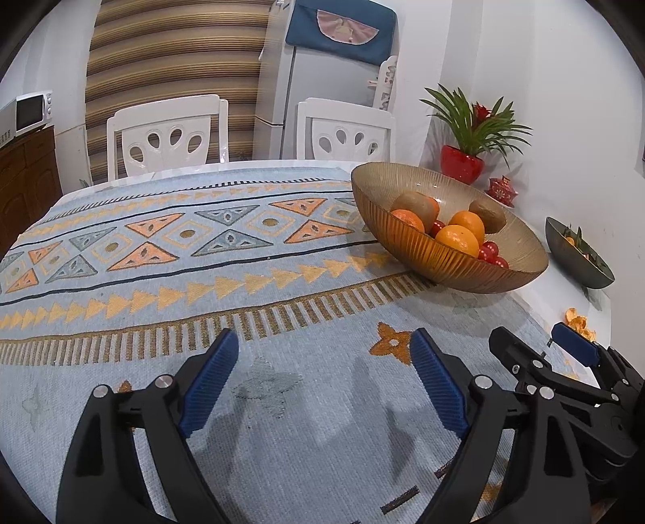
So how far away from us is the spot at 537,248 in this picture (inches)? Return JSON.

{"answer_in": 9.1}

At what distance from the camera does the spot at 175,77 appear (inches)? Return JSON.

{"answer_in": 41.0}

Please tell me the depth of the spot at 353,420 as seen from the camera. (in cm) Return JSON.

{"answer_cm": 13.0}

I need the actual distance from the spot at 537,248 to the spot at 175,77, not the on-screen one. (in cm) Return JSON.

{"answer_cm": 189.7}

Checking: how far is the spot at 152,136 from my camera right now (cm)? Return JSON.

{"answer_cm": 50.1}

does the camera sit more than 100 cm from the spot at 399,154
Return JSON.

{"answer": false}

